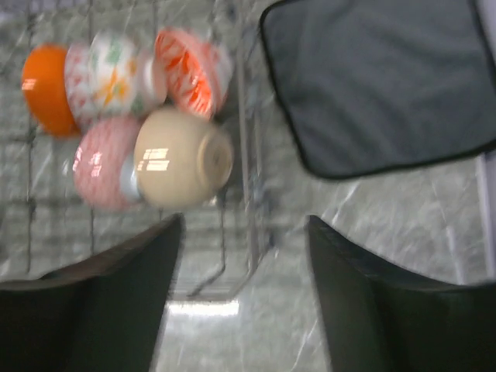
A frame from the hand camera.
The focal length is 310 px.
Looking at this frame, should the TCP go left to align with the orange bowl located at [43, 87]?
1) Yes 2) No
1) Yes
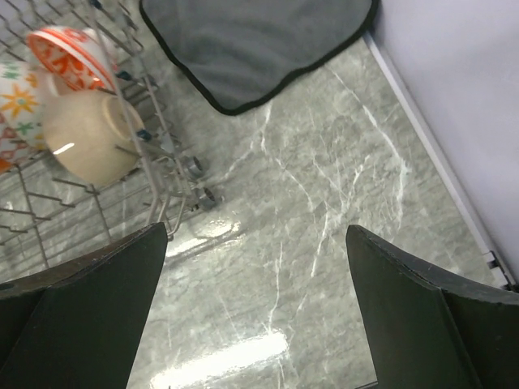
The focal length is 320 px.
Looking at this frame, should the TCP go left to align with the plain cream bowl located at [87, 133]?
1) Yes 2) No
1) Yes
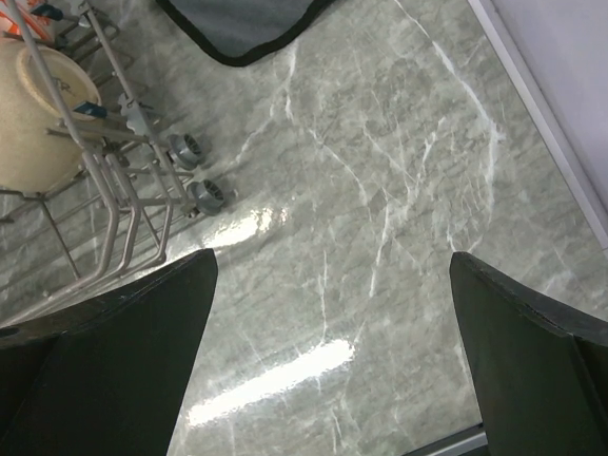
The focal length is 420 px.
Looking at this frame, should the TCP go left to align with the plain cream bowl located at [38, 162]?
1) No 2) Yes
2) Yes
